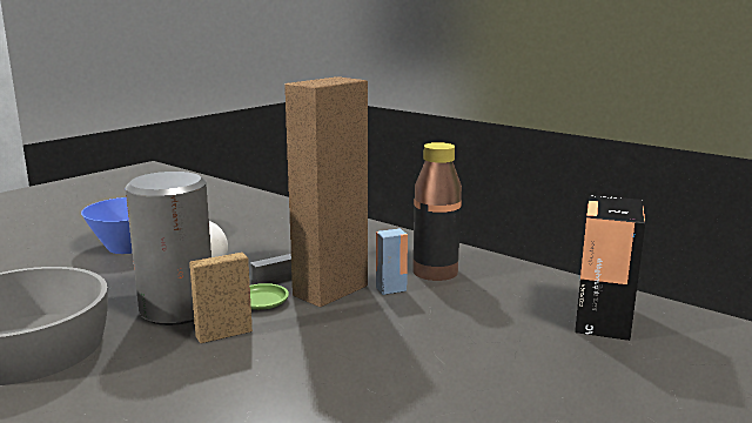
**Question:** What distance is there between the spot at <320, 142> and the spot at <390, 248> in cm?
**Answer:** 13cm.

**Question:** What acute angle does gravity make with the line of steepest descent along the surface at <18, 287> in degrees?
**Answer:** 8 degrees.

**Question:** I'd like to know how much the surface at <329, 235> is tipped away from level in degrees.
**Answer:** 90 degrees.

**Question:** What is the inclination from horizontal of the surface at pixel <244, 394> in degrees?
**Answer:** 0 degrees.

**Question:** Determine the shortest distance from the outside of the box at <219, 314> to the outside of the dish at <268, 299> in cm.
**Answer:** 2cm.

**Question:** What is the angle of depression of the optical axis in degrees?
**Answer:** 18 degrees.

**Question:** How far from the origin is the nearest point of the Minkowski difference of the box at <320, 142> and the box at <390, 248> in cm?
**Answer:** 1cm.

